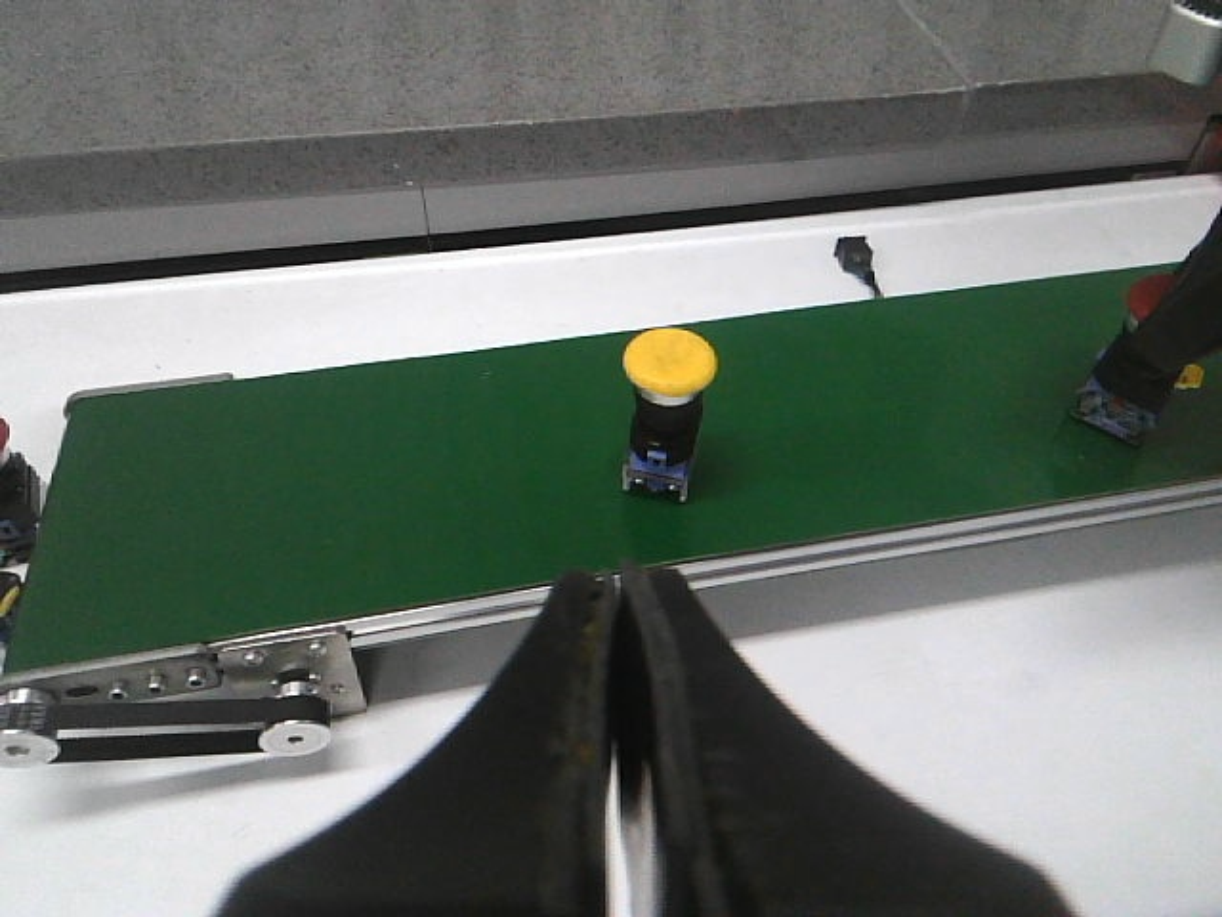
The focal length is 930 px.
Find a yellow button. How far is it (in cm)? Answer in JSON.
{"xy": [669, 362], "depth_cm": 35.6}
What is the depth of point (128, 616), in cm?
37.4
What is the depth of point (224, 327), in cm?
59.2
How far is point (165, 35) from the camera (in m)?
0.658
